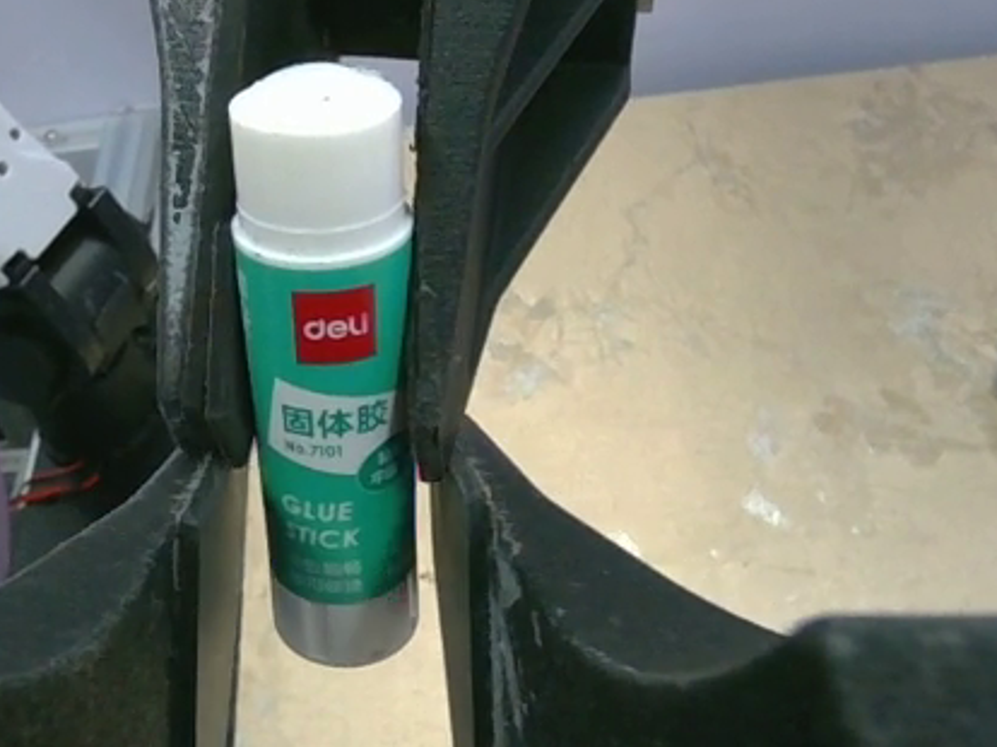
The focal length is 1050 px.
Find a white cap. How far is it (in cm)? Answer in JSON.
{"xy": [319, 150], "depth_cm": 10.0}
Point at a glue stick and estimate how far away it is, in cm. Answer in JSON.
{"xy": [326, 225], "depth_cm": 10.5}
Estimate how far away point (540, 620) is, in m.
0.083
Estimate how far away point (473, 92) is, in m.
0.111
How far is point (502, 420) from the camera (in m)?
0.545
